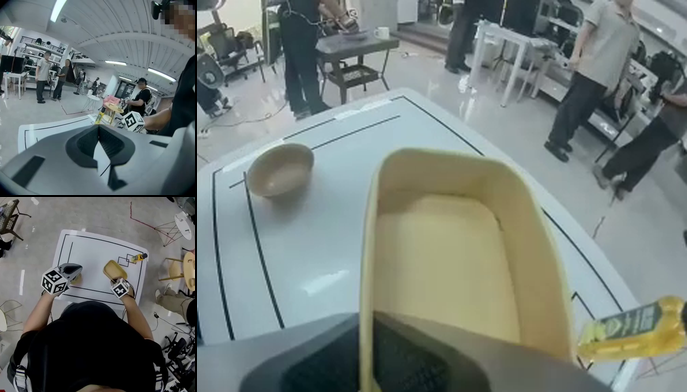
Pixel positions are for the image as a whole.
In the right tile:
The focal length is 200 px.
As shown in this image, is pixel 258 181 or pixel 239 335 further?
pixel 258 181

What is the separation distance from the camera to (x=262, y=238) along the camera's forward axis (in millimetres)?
218

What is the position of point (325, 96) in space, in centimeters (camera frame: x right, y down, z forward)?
(-119.8, -113.1, 190.4)

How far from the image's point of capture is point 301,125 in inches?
15.10

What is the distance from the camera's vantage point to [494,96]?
2.456 meters

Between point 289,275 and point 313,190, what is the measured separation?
14.8 cm

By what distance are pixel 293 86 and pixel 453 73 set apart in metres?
2.119

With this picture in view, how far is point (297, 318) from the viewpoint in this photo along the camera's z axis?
0.176 metres

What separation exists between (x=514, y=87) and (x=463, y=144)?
9.473 ft

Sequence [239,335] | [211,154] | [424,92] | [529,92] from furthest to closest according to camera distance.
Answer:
[529,92] > [424,92] > [211,154] > [239,335]

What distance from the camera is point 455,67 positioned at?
8.849 feet

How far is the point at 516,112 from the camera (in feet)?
7.593

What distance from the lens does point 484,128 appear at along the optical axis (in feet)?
6.466

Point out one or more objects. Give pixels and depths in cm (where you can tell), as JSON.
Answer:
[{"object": "small tan bowl", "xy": [279, 172], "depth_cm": 28.0}, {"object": "tan rectangular container", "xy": [460, 262]}]

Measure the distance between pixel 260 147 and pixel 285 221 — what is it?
0.735 feet

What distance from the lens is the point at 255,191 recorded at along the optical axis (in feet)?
0.714

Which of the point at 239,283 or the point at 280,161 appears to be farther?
the point at 280,161

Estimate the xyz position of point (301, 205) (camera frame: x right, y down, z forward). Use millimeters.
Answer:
(-216, 11, 269)
